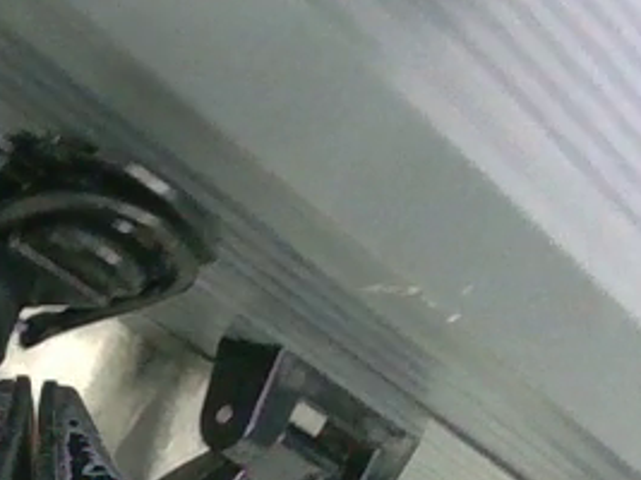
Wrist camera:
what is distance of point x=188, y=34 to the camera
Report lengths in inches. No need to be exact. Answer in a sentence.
I'd estimate 4 in.
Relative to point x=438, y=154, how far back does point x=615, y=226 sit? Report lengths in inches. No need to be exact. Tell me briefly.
Roughly 1 in.
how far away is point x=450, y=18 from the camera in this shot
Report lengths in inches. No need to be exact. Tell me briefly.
5 in from the camera.
